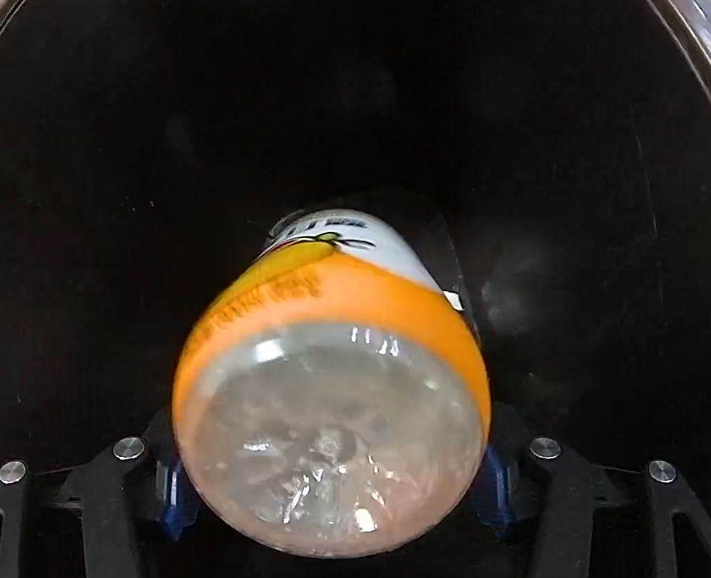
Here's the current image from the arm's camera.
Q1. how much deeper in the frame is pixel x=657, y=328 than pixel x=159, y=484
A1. about 39 millimeters

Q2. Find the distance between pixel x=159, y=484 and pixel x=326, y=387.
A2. about 40 millimeters

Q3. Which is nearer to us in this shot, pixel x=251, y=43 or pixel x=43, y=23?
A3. pixel x=43, y=23

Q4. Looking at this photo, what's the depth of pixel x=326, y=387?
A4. about 66 millimeters

